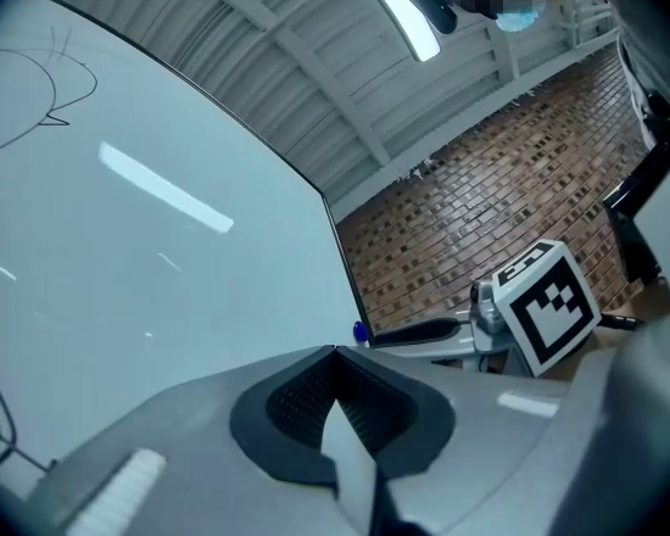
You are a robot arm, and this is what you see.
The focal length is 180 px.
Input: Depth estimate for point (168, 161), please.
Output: 11.3 cm
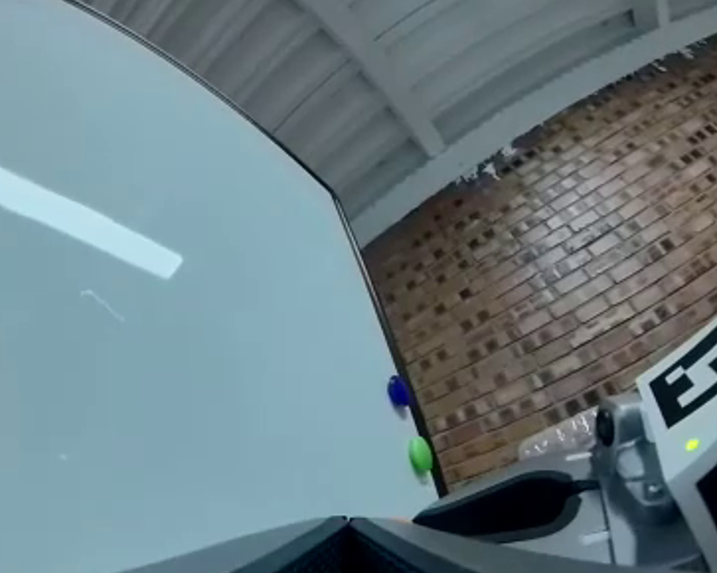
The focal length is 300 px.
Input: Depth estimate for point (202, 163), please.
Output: 21.1 cm
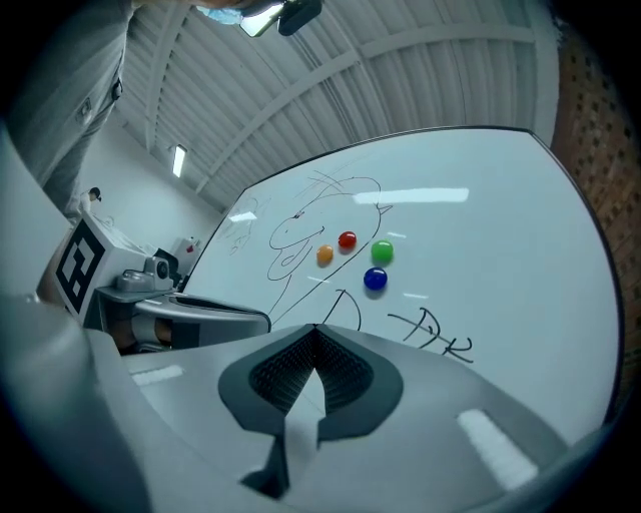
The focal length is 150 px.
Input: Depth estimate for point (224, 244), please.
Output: 50.7 cm
